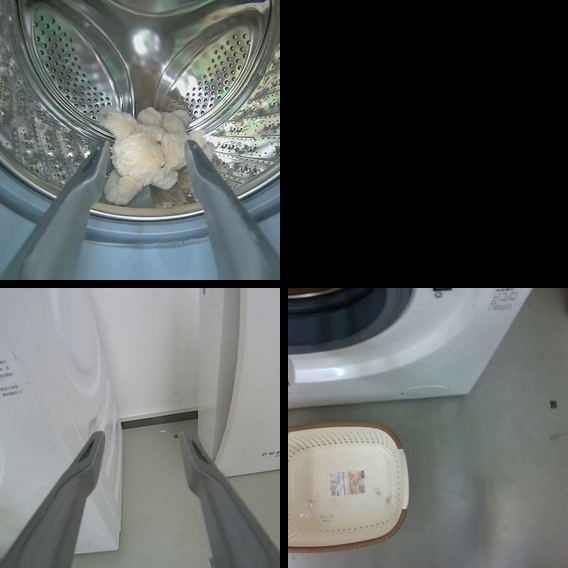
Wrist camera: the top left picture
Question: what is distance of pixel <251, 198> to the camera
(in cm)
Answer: roughly 19.6cm

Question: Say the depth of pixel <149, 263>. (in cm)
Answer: roughly 18.7cm

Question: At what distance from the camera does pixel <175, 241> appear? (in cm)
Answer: roughly 20.6cm

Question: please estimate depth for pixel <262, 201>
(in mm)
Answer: roughly 183mm

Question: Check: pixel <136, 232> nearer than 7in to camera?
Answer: no

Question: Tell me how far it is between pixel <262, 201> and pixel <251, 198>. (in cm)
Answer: roughly 1.3cm

